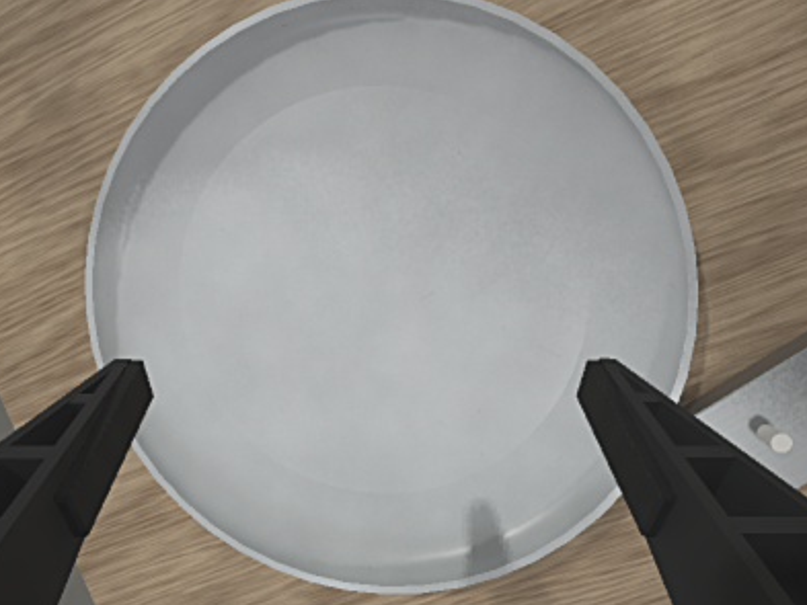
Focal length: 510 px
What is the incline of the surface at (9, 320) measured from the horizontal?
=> 0°
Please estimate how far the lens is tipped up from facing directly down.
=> 10°
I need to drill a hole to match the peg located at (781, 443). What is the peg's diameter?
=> 0.7 centimetres
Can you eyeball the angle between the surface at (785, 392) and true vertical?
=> 90°
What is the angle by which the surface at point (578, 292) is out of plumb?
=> 90°
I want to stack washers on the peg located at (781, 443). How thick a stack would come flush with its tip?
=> 0.9 centimetres
